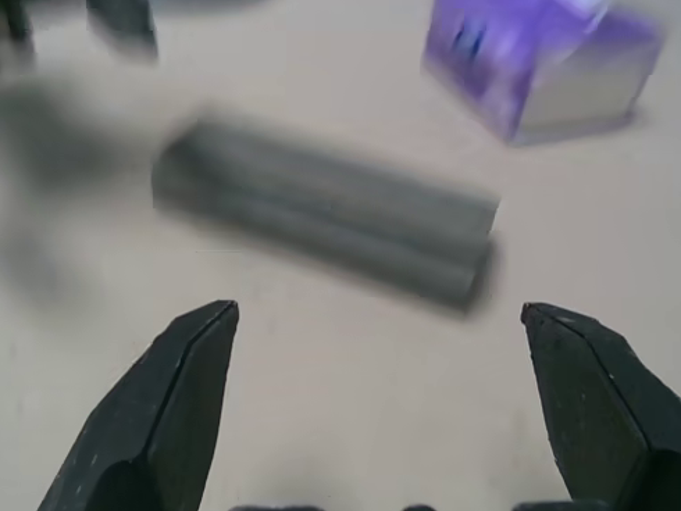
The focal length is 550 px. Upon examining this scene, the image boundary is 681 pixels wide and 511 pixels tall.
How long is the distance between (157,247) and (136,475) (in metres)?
0.179

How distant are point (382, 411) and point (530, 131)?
0.227 meters

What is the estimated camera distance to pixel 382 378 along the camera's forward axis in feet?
0.669

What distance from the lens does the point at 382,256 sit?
23.8 cm

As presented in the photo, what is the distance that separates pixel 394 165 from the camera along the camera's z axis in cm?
31.2

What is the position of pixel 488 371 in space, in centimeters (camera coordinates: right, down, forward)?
(5.7, 4.5, 21.2)

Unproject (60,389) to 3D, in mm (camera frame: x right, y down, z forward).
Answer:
(-96, 46, 184)

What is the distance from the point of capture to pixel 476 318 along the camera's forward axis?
232 millimetres

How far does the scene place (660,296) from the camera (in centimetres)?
25.6

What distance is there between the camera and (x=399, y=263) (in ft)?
0.775

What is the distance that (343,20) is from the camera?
47.3 centimetres

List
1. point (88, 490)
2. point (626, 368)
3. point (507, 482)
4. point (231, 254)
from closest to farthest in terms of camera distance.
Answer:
point (88, 490) < point (626, 368) < point (507, 482) < point (231, 254)

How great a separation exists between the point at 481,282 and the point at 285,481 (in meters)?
0.127

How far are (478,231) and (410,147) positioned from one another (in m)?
0.116

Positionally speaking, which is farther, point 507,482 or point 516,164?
point 516,164

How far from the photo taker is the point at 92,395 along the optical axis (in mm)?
184

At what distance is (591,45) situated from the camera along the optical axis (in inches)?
12.86

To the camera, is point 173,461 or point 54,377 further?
point 54,377

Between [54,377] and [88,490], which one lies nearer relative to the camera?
[88,490]

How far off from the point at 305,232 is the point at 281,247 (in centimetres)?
1.4

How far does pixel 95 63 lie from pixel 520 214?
0.955ft

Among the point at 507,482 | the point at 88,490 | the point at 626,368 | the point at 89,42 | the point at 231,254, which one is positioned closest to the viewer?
the point at 88,490

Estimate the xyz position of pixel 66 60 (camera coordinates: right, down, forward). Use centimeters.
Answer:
(-18.5, -13.2, 36.7)
